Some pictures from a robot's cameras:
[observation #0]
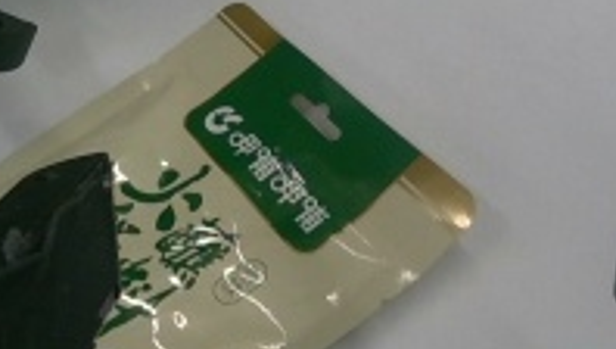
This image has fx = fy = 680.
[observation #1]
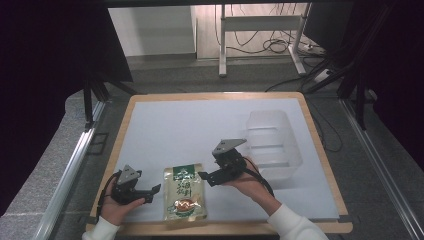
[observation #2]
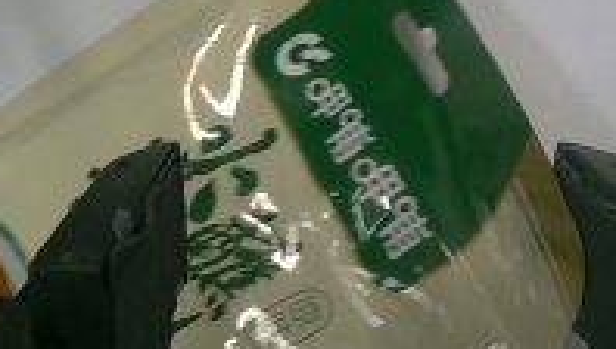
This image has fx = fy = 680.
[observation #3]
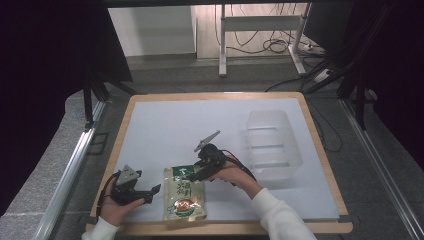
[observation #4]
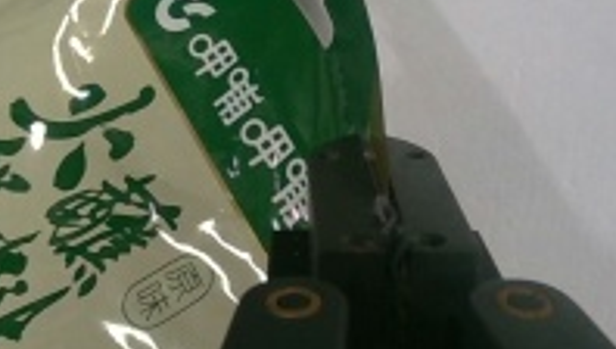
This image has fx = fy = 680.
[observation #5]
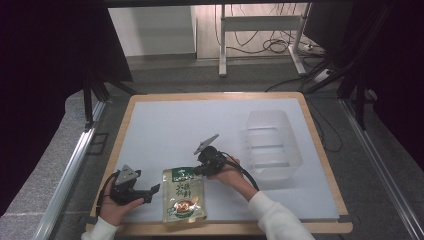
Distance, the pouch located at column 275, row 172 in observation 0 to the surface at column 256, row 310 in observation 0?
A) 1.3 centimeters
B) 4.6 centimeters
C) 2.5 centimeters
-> B) 4.6 centimeters
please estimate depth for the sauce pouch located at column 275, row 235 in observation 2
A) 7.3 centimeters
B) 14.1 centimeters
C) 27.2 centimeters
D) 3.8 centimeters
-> B) 14.1 centimeters
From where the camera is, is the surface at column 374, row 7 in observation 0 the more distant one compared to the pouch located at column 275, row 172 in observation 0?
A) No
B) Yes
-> B) Yes
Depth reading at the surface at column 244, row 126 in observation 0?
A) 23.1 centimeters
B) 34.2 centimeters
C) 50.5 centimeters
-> A) 23.1 centimeters
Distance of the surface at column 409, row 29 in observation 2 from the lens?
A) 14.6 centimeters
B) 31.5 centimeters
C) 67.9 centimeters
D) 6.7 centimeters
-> A) 14.6 centimeters
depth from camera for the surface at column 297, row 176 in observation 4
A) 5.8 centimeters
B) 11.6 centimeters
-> B) 11.6 centimeters
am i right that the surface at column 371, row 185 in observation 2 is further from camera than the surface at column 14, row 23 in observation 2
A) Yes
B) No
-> B) No
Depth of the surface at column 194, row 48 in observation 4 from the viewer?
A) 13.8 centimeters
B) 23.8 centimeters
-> A) 13.8 centimeters
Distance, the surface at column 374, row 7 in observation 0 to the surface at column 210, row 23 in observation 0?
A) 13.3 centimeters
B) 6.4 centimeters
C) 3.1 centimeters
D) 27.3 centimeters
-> B) 6.4 centimeters
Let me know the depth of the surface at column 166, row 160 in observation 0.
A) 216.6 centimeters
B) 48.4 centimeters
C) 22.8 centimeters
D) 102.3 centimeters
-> C) 22.8 centimeters
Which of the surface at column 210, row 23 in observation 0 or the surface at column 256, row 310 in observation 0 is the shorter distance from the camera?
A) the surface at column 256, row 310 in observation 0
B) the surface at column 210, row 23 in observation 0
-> A) the surface at column 256, row 310 in observation 0
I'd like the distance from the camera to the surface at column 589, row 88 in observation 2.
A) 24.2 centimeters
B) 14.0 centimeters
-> B) 14.0 centimeters
